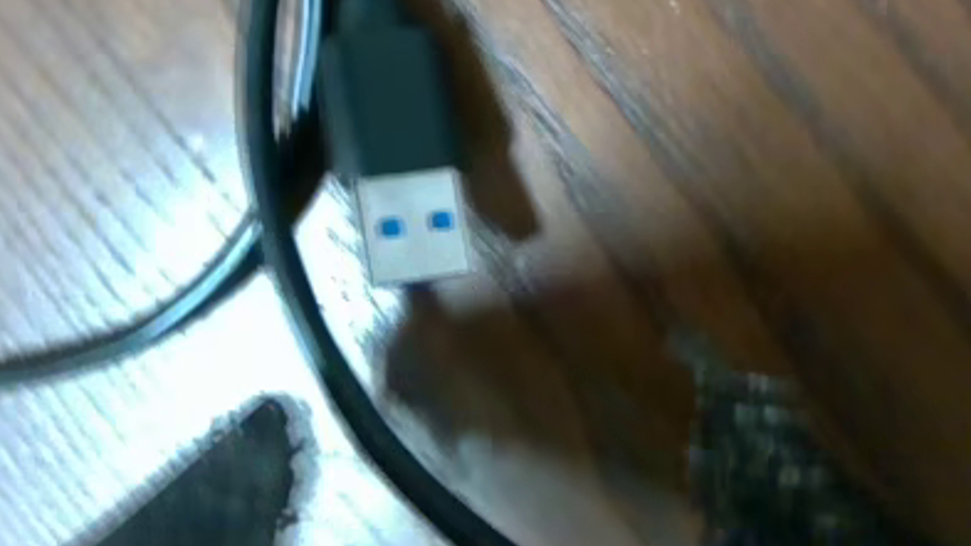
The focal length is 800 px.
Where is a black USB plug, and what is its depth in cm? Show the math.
Pixel: (389, 122)
Edges: (329, 145), (456, 121)
Apparent size = sqrt((456 - 329)^2 + (145 - 121)^2) = 129 px
Real size: about 1.6 cm
Distance = focal length * real size / apparent size = 800 * 1.6 / 129 = 9.9 cm
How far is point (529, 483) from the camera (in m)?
0.105
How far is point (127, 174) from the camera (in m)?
0.116
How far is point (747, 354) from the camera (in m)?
0.096
